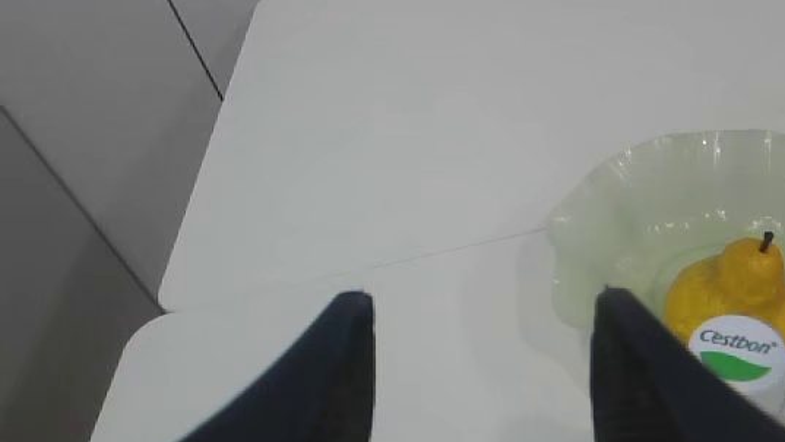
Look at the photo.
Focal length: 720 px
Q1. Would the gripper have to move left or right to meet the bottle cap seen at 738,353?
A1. right

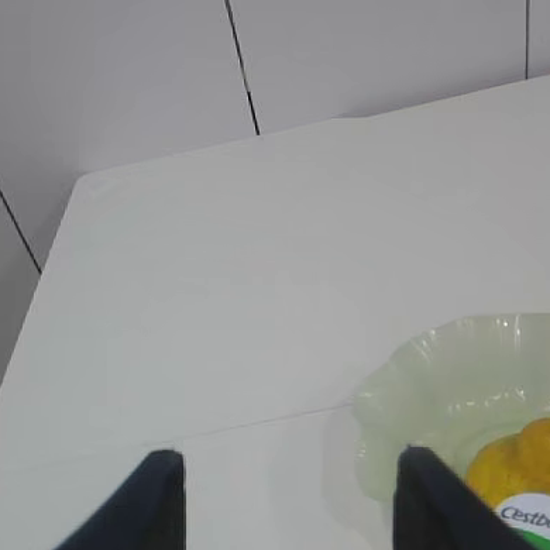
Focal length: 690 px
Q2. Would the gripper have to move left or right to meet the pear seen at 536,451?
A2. right

